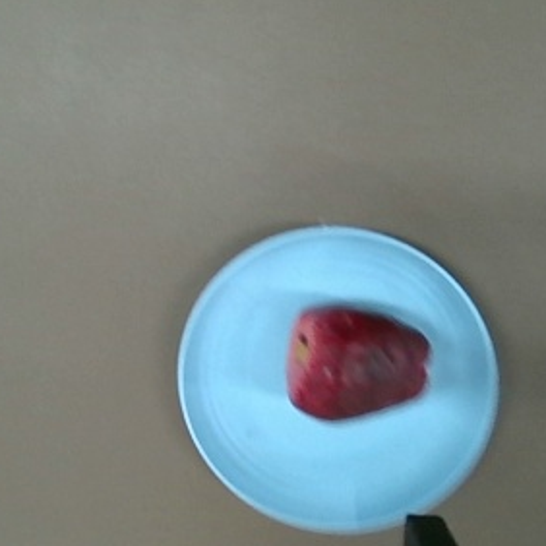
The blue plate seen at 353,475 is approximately 201 millimetres in width.
